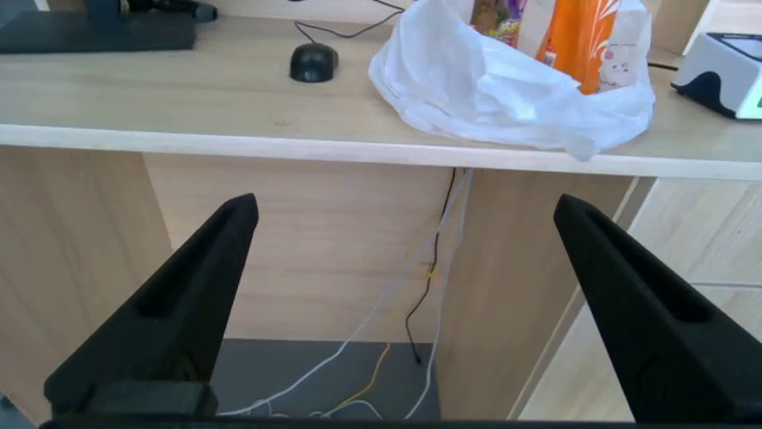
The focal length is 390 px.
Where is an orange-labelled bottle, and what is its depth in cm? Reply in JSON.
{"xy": [573, 48], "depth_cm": 37.7}
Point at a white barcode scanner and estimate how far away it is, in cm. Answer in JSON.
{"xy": [718, 78], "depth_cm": 44.2}
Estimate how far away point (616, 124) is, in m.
0.277
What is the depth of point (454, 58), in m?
0.316
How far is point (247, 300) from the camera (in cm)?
118.1
